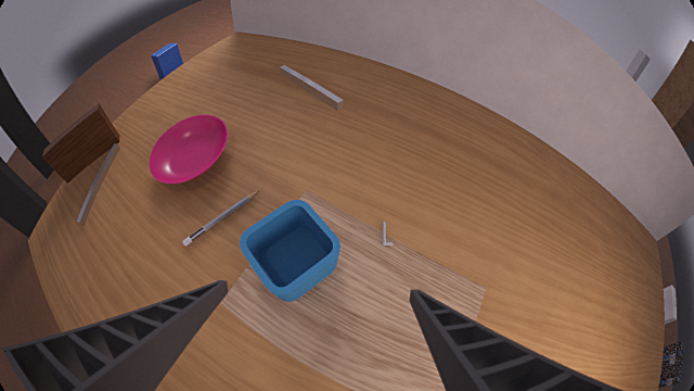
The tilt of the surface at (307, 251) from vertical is 90°.
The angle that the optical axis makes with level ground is 58°.
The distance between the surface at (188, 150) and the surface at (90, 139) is 285 millimeters.
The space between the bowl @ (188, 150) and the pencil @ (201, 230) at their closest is 71 millimeters.
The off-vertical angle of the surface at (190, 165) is 90°.
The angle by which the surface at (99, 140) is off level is 90°.
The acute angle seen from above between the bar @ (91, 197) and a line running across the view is 89°.
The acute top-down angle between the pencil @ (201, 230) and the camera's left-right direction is 43°.
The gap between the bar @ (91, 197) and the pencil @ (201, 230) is 276 millimeters.
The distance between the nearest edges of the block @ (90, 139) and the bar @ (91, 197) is 17 millimeters.
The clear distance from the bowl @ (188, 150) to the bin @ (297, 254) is 144 millimeters.
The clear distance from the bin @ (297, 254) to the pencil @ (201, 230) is 69 millimeters.
